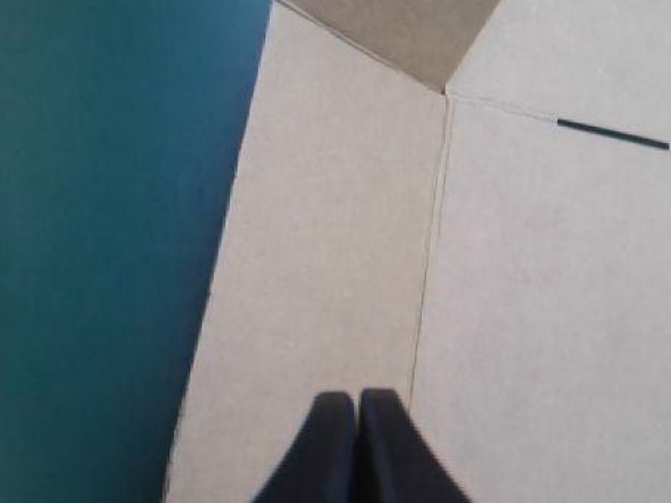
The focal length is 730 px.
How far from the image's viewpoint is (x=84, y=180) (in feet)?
1.021

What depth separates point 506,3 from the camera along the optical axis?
0.369 meters

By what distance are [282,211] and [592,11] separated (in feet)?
0.642

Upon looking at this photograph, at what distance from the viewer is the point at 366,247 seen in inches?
12.66

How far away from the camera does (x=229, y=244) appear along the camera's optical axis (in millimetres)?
312

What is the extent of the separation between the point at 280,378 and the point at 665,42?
0.262 meters

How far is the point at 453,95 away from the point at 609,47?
0.090m

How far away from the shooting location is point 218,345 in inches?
11.80

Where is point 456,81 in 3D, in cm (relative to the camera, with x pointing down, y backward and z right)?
(-8.2, -35.2, 5.8)

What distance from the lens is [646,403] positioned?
1.060 feet

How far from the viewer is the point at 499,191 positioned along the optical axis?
339 millimetres

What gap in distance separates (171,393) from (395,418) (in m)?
0.205

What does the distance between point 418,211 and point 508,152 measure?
0.055 metres

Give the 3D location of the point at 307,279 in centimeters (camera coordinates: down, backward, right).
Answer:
(1.2, -31.3, -1.2)

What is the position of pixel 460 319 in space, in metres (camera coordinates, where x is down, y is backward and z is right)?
(0.030, -0.319, 0.055)

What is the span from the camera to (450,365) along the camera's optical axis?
1.026 ft

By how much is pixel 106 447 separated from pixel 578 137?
0.833 feet

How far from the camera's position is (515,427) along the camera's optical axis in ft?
1.019
